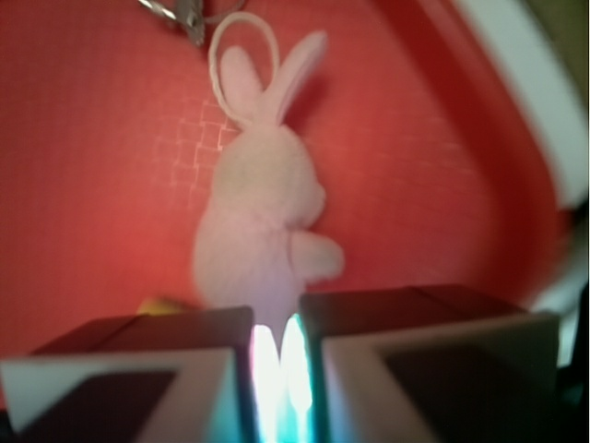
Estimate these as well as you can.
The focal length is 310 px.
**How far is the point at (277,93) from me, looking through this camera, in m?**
0.085 m

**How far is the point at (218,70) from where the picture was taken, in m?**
0.102 m

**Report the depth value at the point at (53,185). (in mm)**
117 mm

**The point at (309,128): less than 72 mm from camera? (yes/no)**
No

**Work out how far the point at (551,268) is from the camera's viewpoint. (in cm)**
10.0 cm

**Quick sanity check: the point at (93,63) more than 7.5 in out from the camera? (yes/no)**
No

